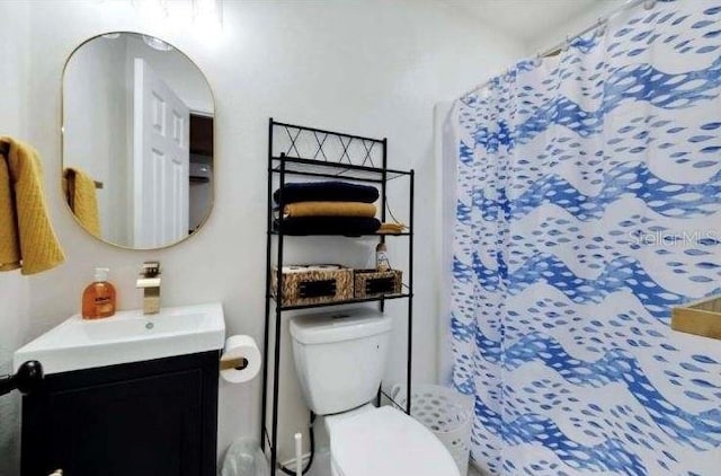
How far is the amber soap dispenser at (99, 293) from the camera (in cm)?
103.9
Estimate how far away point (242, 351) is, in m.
1.115
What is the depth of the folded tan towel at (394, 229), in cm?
138.5
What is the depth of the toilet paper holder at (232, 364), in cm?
110.5
